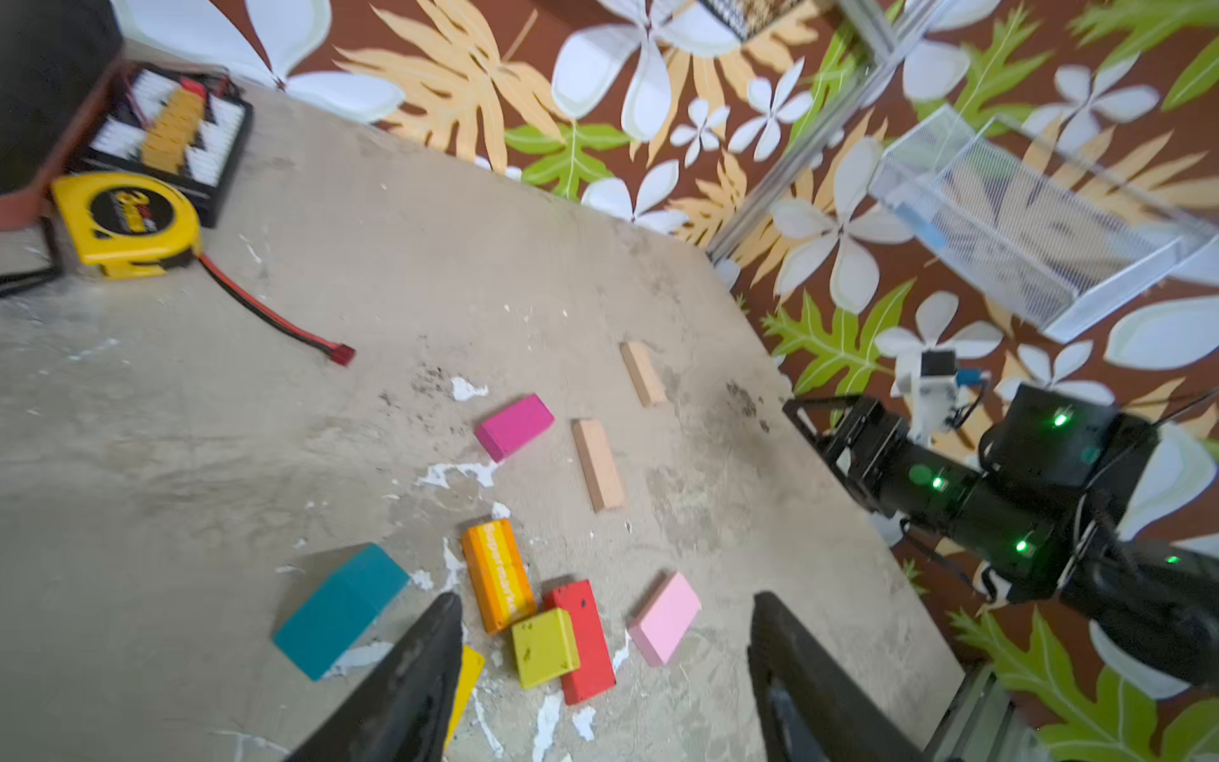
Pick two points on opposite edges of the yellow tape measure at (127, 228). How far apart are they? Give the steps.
True size ≈ 6.0 cm
Edge pixels: (122, 173), (133, 277)
Size in the image = √((133 - 122)² + (277 - 173)²) = 105 px
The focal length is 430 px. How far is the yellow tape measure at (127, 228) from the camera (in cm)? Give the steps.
Distance from the camera = focal length × true size / size in the image = 430 × 6.0 / 105 = 24.6 cm
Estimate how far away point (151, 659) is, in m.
0.178
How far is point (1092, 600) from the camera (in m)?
0.260
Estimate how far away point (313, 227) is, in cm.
34.9
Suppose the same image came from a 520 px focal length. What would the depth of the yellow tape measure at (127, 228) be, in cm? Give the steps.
Distance from the camera = focal length × true size / size in the image = 520 × 6.0 / 105 = 29.7 cm
